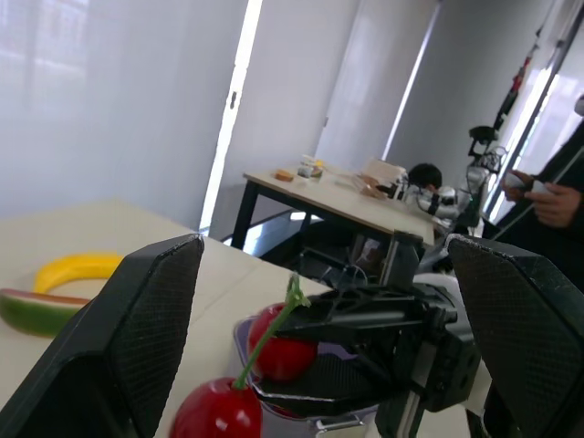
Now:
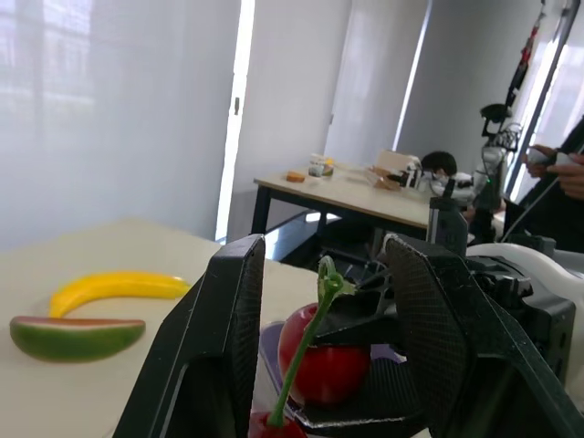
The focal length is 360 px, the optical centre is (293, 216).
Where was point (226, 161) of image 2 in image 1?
[218, 152]
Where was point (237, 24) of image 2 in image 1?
[242, 19]
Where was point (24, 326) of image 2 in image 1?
[10, 299]
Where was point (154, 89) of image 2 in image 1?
[154, 76]
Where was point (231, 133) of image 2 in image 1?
[225, 126]
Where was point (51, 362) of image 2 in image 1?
[31, 336]
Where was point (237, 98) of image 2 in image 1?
[234, 92]
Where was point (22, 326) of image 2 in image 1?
[8, 299]
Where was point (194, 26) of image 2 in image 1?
[200, 17]
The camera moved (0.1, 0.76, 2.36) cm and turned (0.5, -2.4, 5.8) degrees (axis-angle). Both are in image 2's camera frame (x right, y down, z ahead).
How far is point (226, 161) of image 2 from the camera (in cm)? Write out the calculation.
Same point in image 1: (218, 152)
Lens distortion: small
With the camera's turn undone = (218, 152) rotated by (-0.5, 2.4, -5.8) degrees = (228, 163)
Disparity in x = 228 - 226 = 2 px, too small to triangulate
Depth ≈ 134.2 cm
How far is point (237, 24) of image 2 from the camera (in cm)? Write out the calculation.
Same point in image 1: (242, 19)
Lens distortion: small
With the camera's turn undone = (242, 19) rotated by (-0.5, 2.4, -5.8) degrees = (238, 30)
Disparity in y = 30 - 24 = 6 px, too small to triangulate
Depth ≈ 120.8 cm
